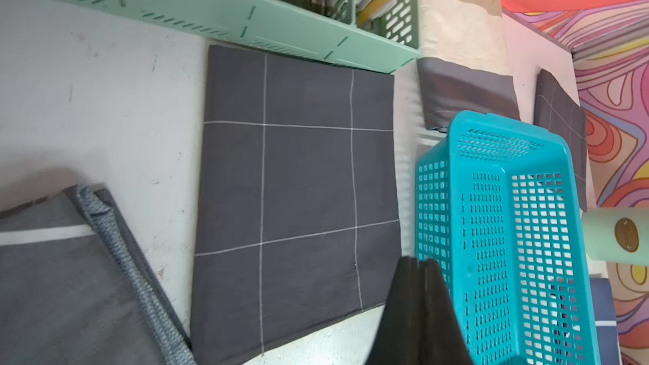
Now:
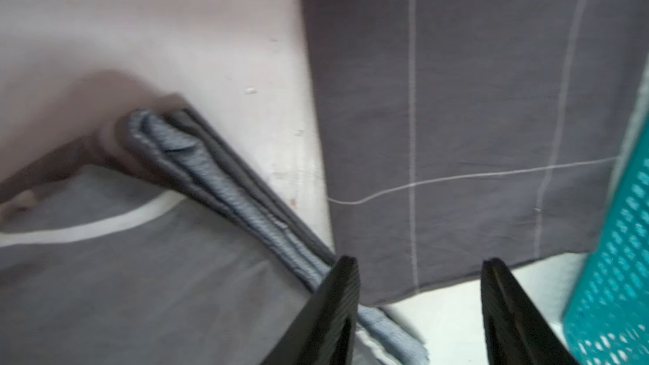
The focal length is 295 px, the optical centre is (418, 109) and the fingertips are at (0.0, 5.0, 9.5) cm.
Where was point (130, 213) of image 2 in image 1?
[70, 227]
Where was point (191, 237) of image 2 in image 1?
[92, 260]
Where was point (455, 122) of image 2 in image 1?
[289, 197]
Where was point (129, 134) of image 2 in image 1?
[74, 193]
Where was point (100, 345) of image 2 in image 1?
out of view
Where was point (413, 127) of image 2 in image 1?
[262, 200]
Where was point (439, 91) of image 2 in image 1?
[279, 177]
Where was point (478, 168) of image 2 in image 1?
[307, 231]
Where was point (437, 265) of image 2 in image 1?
[280, 320]
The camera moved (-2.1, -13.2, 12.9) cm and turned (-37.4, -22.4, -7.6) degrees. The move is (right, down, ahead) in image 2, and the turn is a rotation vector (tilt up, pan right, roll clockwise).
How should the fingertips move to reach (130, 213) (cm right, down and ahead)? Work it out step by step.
Same point in image 1: (70, 227)
Lens distortion: small
Corrected for the turn = (70, 227) rotated by (37.4, 22.4, 7.6) degrees = (266, -9)
Disparity in y = -9 - 213 = -222 px
Pixels from centre = -9 - 109 = -118 px
Depth = (focal length * move down - pixels from centre * move ahead) / disparity = (295 * (-13.2) - (-118) * 12.9) / (-222) = (-3894 - (-1522.2)) / (-222) = -2371.8 / (-222) = 10.7 cm
Right of the camera ≈ -10.5 cm
Down from the camera ≈ 3.6 cm
Offset = (right, down, depth) - fingertips = (-10.5, 3.6, 10.7) - (0.0, 5.0, 9.5) = (-10.5, -1.4, 1.2) cm
Between the fingers? no
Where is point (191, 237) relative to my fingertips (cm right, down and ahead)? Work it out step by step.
Same point in image 1: (92, 260)
Lens distortion: small
Corrected for the turn = (92, 260) rotated by (37.4, 22.4, 7.6) degrees = (286, 18)
Disparity in y = 18 - 237 = -219 px
Pixels from centre = 18 - 109 = -91 px
Depth = (focal length * move down - pixels from centre * move ahead) / disparity = (295 * (-13.2) - (-91) * 12.9) / (-219) = (-3894 - (-1173.9)) / (-219) = -2720.1 / (-219) = 12.4 cm
Right of the camera ≈ -9.6 cm
Down from the camera ≈ 5.0 cm
Offset = (right, down, depth) - fingertips = (-9.6, 5.0, 12.4) - (0.0, 5.0, 9.5) = (-9.6, 0.0, 2.9) cm
Between the fingers? no
